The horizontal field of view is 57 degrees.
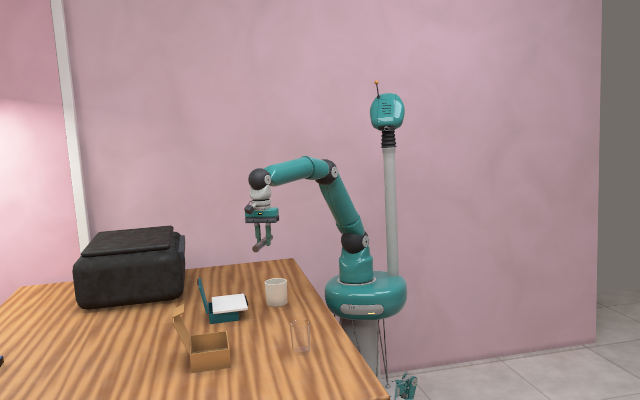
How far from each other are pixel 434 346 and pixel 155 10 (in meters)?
2.48

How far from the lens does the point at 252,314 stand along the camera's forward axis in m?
2.28

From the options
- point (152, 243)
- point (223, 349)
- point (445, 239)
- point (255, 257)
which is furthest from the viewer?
point (445, 239)

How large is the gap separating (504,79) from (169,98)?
1.91 m

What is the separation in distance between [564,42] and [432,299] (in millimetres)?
1715

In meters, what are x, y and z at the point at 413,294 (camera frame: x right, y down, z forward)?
(0.557, 0.563, 3.493)

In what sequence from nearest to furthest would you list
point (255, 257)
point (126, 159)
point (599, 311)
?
point (126, 159) < point (255, 257) < point (599, 311)

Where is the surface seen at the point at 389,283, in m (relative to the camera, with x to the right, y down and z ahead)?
(0.299, 0.360, 2.525)

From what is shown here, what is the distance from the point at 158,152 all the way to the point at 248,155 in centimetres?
47.1

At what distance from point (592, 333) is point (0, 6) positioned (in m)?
3.86

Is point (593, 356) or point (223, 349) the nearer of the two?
point (223, 349)

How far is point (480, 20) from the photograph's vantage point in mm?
3343

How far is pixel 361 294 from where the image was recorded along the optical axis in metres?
2.44

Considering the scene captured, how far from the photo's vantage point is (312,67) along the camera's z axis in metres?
3.18

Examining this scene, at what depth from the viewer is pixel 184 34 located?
9.911ft

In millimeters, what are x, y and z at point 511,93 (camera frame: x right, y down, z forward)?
(1126, -626, 3445)

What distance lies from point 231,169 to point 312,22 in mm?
902

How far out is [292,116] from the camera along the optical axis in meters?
3.19

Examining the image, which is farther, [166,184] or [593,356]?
[593,356]

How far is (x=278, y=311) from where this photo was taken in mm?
2296

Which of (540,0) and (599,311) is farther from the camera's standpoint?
(599,311)

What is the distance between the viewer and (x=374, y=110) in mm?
2494

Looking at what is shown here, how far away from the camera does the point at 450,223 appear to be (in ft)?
11.41
